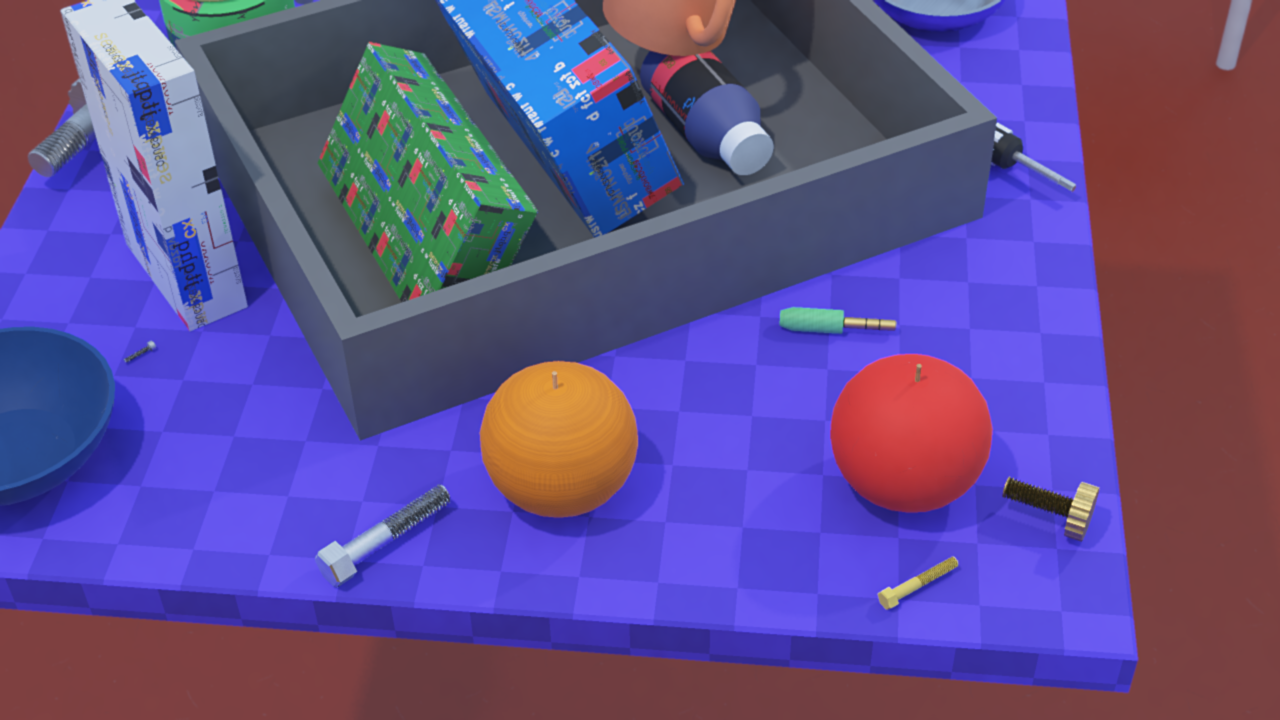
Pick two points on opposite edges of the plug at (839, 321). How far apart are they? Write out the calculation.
Real span ≈ 6.6 cm
Edge pixels: (780, 318), (896, 325)
Span in pixels = sqrt((896 - 780)^2 + (325 - 318)^2) = 116 px
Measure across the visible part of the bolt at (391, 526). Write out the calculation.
Real span ≈ 7.8 cm
Edge pixels: (321, 573), (446, 490)
Span in pixels = sqrt((446 - 321)^2 + (573 - 490)^2) = 150 px
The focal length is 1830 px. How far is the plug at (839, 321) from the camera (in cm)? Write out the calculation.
Depth = focal length * real span / span in pixels = 1830 * 6.6 / 116 = 104.1 cm
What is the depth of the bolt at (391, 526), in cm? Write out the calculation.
Depth = focal length * real span / span in pixels = 1830 * 7.8 / 150 = 95.2 cm
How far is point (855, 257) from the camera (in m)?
1.076
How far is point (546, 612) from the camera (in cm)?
90.0
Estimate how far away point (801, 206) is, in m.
1.026
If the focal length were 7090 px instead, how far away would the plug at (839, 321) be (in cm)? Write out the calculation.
Depth = focal length * real span / span in pixels = 7090 * 6.6 / 116 = 403.4 cm
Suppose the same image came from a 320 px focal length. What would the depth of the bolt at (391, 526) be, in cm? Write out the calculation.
Depth = focal length * real span / span in pixels = 320 * 7.8 / 150 = 16.6 cm
